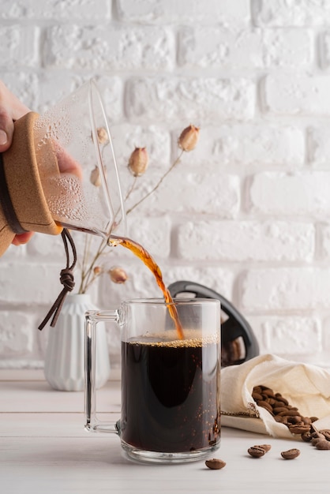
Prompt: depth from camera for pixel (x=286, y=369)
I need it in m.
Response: 0.848

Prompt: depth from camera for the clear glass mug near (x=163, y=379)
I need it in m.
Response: 0.716

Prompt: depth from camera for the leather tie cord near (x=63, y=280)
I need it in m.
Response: 0.785

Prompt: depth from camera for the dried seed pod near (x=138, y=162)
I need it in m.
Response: 0.992

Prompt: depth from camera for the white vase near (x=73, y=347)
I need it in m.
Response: 0.999

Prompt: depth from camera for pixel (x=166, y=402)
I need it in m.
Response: 0.715

